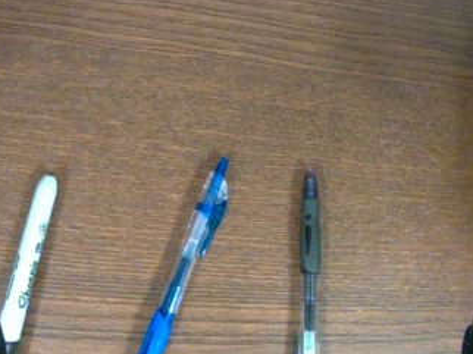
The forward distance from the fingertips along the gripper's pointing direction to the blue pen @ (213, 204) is 15 centimeters.
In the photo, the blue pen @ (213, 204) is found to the left of the gripper.
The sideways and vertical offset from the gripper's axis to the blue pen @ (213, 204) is 2 centimeters to the left and 6 centimeters down.
